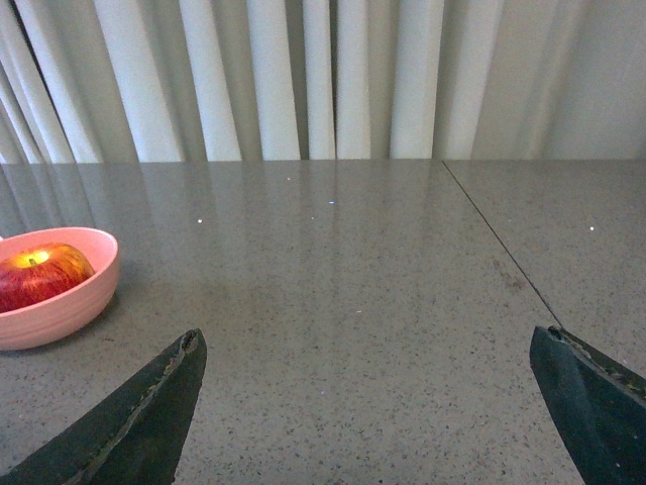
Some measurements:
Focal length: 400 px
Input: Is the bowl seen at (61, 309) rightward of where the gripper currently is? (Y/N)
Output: N
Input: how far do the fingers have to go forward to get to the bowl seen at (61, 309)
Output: The forward distance from the fingertips along the tool axis to the bowl seen at (61, 309) is 156 millimeters.
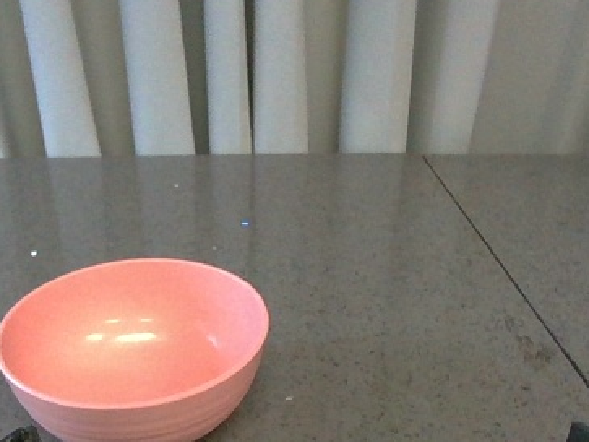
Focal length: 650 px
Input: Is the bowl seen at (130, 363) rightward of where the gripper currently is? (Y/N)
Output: N
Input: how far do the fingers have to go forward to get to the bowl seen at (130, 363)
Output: The forward distance from the fingertips along the tool axis to the bowl seen at (130, 363) is 231 millimeters.
